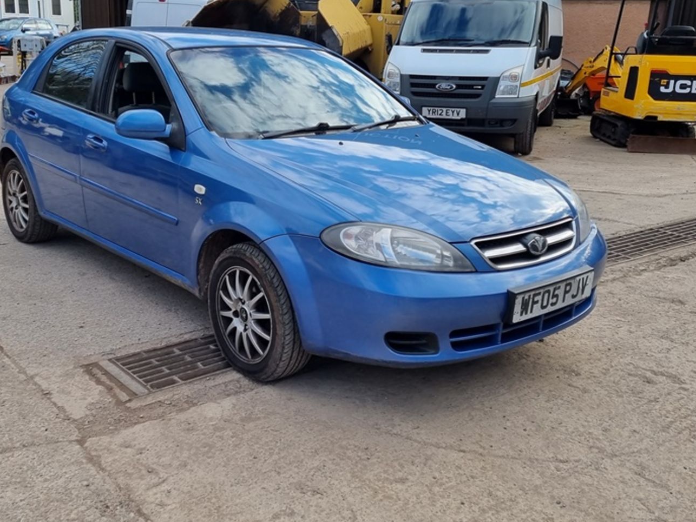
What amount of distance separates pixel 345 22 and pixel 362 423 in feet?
31.6

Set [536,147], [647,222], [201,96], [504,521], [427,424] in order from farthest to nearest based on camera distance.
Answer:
[536,147]
[647,222]
[201,96]
[427,424]
[504,521]

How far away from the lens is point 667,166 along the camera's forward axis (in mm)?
9560

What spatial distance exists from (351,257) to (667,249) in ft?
12.1

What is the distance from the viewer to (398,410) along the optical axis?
3263 millimetres

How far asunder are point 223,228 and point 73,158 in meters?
1.62

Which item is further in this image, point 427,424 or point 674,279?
point 674,279

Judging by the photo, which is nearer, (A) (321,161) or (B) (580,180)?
(A) (321,161)

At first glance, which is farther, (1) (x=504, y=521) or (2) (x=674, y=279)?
(2) (x=674, y=279)

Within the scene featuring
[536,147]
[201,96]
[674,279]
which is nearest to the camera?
[201,96]

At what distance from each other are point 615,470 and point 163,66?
2.99 meters

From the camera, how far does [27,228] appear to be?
521cm

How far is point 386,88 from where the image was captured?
16.2 ft

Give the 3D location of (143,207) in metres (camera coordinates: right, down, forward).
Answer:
(-1.13, -0.30, 3.98)

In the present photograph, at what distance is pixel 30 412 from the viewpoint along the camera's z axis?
3.05 m

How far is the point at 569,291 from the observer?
134 inches

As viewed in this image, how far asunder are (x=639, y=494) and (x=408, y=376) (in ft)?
3.76

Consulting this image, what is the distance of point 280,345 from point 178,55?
1864 mm

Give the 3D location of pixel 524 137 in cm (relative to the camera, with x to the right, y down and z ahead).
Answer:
(228, -162, 971)

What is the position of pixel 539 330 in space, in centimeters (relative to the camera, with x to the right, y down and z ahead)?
(85, 31, 339)

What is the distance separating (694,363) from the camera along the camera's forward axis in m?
3.86

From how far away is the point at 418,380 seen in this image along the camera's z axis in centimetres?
355

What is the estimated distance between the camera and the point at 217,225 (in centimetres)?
347
